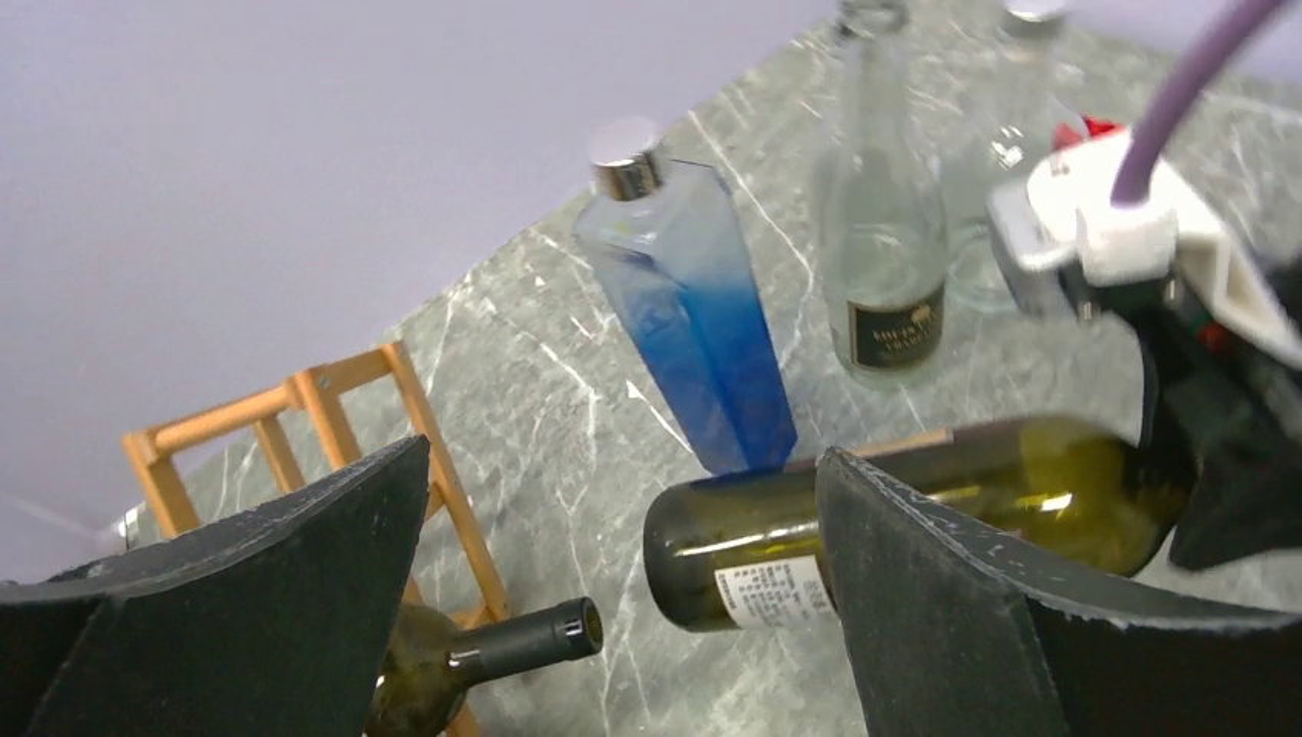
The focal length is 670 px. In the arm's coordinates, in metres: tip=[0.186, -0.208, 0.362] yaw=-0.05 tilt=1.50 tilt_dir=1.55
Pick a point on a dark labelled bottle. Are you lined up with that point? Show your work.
Dark labelled bottle: pixel (1041, 475)
Going straight down, the gripper lands at: (799, 701)
Offset right in the image ≈ 0.122 m
Offset up in the image ≈ 0.044 m
Image right, in the arm's axes = (cos(yaw), sin(yaw)) = (cos(-0.05), sin(-0.05)) = (0.999, -0.050)
Image up, in the arm's axes = (-sin(yaw), cos(yaw)) = (0.050, 0.999)
Move = offset right × image right + offset up × image up = 0.122 × (0.999, -0.050) + 0.044 × (0.050, 0.999) = (0.124, 0.038) m
Goal = tip + move = (0.186, -0.208) + (0.124, 0.038) = (0.310, -0.170) m
Length of the move = √(0.124² + 0.038²) = 0.130 m
Lined up (within 0.02 m)? 0.130 ≥ 0.02, so no
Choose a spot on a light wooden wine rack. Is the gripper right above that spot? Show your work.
Light wooden wine rack: pixel (309, 392)
Going straight down, the gripper lands at: (799, 701)
Offset right in the image ≈ -0.233 m
Offset up in the image ≈ 0.132 m
Image right, in the arm's axes = (cos(yaw), sin(yaw)) = (cos(-0.05), sin(-0.05)) = (0.999, -0.050)
Image up, in the arm's axes = (-sin(yaw), cos(yaw)) = (0.050, 0.999)
Move = offset right × image right + offset up × image up = -0.233 × (0.999, -0.050) + 0.132 × (0.050, 0.999) = (-0.226, 0.144) m
Goal = tip + move = (0.186, -0.208) + (-0.226, 0.144) = (-0.040, -0.064) m
Length of the move = √((-0.226)² + 0.144²) = 0.268 m
Lined up (within 0.02 m)? 0.268 ≥ 0.02, so no
